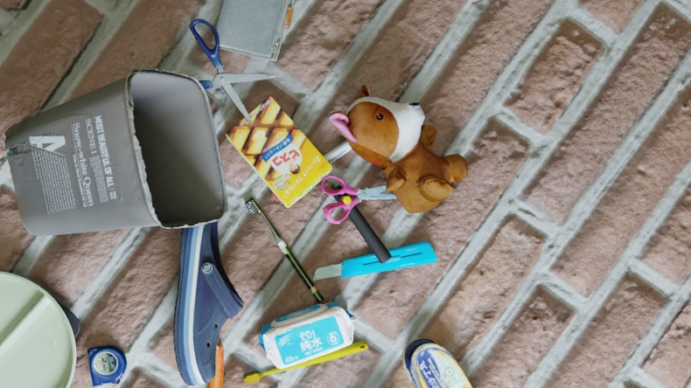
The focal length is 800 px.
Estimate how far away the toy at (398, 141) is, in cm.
113.2
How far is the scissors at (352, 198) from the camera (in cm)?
116.3
